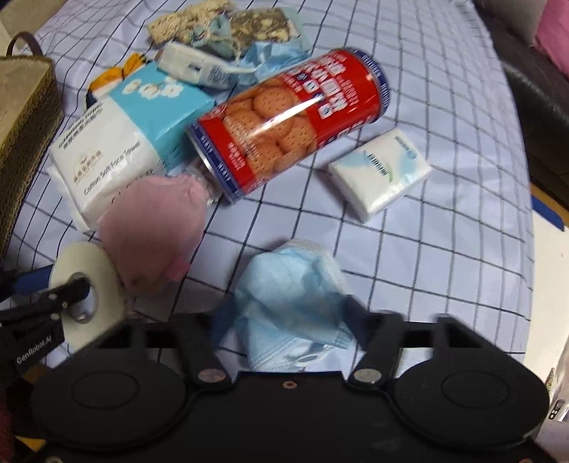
* **pixel of the red biscuit can:** (291, 124)
* **point (369, 301) ↔ point (422, 127) distance:** 17.9 cm
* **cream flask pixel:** Can't see any cream flask
